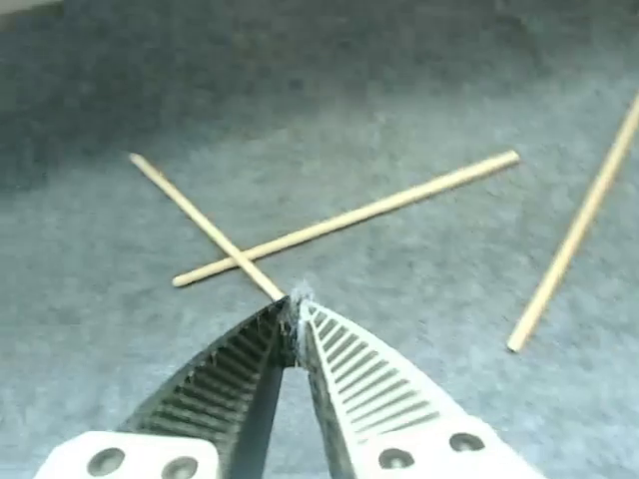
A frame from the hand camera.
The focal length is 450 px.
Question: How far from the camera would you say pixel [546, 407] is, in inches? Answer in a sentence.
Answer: From where the picture was taken, pixel [546, 407] is about 8.0in away.

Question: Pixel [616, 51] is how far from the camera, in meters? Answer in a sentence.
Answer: The depth of pixel [616, 51] is 0.216m.

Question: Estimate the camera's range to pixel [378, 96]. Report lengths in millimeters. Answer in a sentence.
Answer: Looking through the camera, pixel [378, 96] is about 238mm away.

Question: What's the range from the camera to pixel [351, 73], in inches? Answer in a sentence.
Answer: Pixel [351, 73] lies at roughly 9.6in from the camera.

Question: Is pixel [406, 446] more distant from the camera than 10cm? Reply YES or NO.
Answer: NO

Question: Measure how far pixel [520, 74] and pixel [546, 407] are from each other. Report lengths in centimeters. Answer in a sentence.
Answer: Pixel [520, 74] and pixel [546, 407] are 15.9cm apart.

